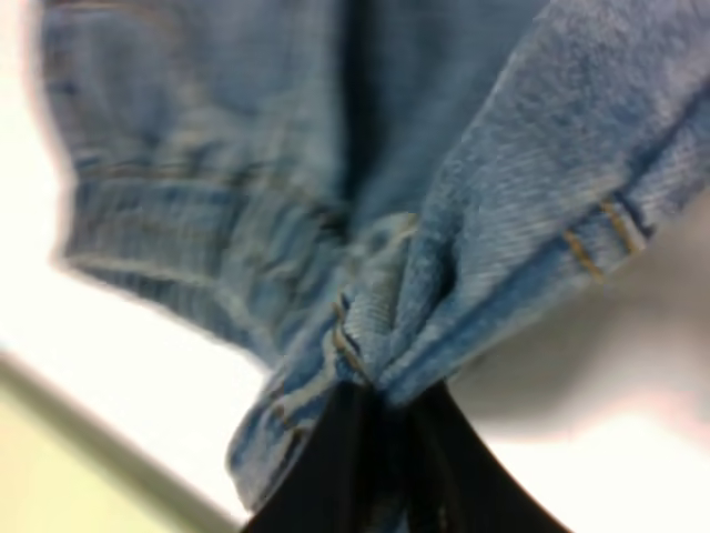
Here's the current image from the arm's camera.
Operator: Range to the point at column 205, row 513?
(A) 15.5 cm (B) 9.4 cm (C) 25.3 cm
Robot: C
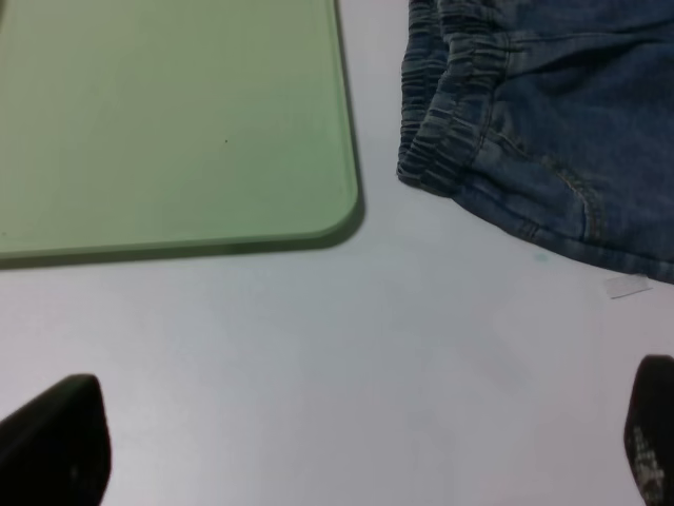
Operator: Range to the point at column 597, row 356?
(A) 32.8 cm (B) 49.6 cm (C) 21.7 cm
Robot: A
